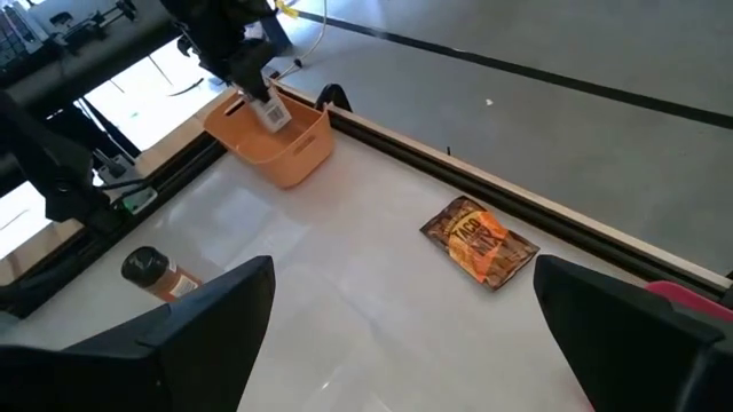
**From the camera, how far is the spot at (x=479, y=175)?**
Approx. 50.1 cm

**Need the camera-distance difference: the spot at (x=646, y=80) minus the spot at (x=581, y=284).**
Approx. 158.1 cm

**Let me know the depth of the spot at (x=286, y=25).**
Approx. 281.2 cm

**Tell me how much more distant the spot at (x=395, y=71) is than the spot at (x=218, y=72).**
Approx. 166.5 cm

**Estimate the distance between the camera and the spot at (x=211, y=242).**
Approx. 56.5 cm

**How much is the distance from the spot at (x=479, y=175) to the spot at (x=286, y=25)?**
Approx. 278.6 cm

